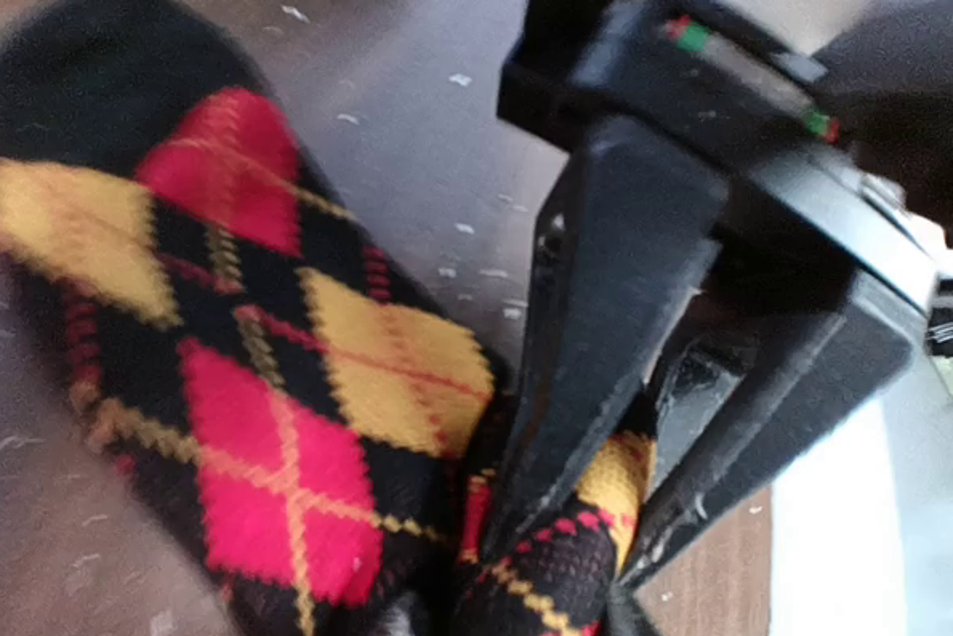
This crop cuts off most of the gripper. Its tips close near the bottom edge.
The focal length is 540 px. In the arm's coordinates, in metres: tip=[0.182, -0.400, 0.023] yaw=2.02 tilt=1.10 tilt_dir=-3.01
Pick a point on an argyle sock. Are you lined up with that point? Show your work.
Argyle sock: at (252, 369)
Where the gripper would land, going straight down: (511, 610)
Gap right in the image ~ -0.055 m
Gap up in the image ~ 0.043 m
Image right, in the arm's axes = (cos(yaw), sin(yaw)) = (cos(2.02), sin(2.02)) = (-0.434, 0.901)
Image up, in the arm's axes = (-sin(yaw), cos(yaw)) = (-0.901, -0.434)
Move = gap right * image right + gap up * image up = -0.055 * (-0.434, 0.901) + 0.043 * (-0.901, -0.434) = (-0.015, -0.068) m
Target = tip + move = (0.182, -0.400) + (-0.015, -0.068) = (0.167, -0.468) m
Distance to move = sqrt((-0.015)**2 + (-0.068)**2) = 0.070 m
Lined up (within 0.02 m)? 0.070 >= 0.02, so no
